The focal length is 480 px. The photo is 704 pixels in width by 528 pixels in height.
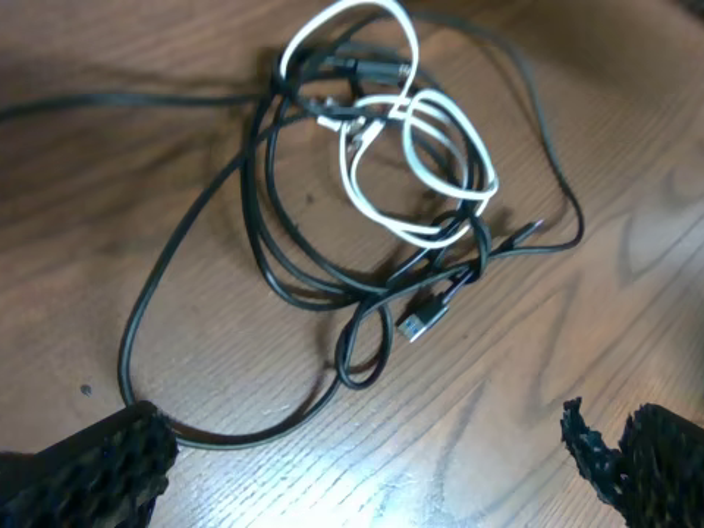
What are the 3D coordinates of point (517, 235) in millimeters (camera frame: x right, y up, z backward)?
(114, 20, -318)

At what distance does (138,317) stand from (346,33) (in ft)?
0.666

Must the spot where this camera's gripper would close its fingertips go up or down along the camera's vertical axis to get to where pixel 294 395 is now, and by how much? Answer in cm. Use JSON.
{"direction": "down", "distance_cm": 3.6}

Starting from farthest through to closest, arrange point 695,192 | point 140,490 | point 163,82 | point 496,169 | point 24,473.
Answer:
point 695,192
point 496,169
point 163,82
point 140,490
point 24,473

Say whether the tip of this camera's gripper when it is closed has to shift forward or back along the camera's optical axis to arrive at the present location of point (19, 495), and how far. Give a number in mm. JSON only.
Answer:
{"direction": "back", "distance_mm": 29}

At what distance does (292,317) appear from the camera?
26.4 centimetres

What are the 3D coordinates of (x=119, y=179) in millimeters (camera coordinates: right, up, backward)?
(-112, 41, -243)

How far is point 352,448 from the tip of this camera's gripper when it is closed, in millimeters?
186

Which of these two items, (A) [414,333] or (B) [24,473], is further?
(A) [414,333]

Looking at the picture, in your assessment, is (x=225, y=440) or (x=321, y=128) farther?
(x=321, y=128)

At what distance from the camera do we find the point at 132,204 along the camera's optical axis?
0.798ft

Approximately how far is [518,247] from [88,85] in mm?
266

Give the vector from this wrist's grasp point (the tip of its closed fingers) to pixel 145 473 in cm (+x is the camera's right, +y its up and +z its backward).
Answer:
(-4.8, -0.6, 0.1)

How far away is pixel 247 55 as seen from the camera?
0.897 feet

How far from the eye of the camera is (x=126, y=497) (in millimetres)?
88

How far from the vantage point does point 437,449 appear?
0.935 feet

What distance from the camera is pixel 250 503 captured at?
0.245m

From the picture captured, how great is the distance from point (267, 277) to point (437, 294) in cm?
10.7

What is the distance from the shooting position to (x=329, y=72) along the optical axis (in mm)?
289

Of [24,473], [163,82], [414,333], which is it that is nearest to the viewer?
[24,473]

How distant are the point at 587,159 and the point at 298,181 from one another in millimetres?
238

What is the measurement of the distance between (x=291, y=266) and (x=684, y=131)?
398 mm

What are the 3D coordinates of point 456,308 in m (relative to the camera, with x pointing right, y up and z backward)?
(0.068, -0.029, -0.302)

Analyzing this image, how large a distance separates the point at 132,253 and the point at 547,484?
29.3 centimetres

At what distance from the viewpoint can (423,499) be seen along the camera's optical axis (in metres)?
0.277

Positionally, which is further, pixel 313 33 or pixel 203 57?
pixel 313 33

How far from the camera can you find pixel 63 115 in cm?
23.8
